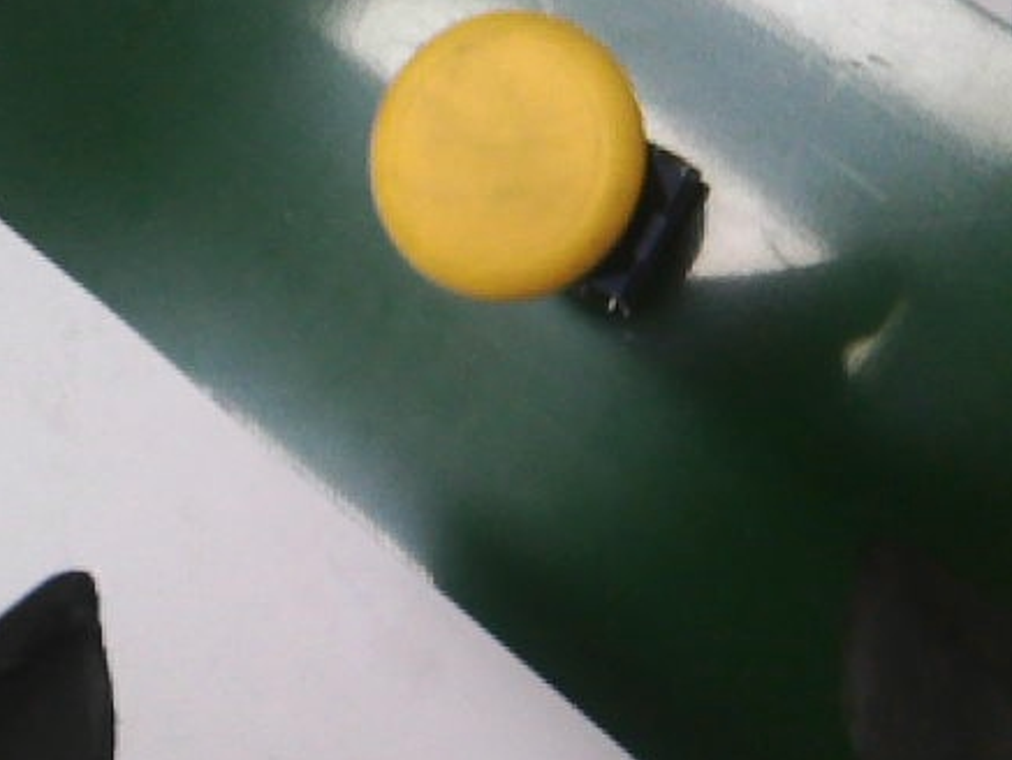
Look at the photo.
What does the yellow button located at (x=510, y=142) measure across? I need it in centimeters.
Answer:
About 3 centimeters across.
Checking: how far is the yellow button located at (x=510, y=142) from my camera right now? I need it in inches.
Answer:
5 inches, roughly.
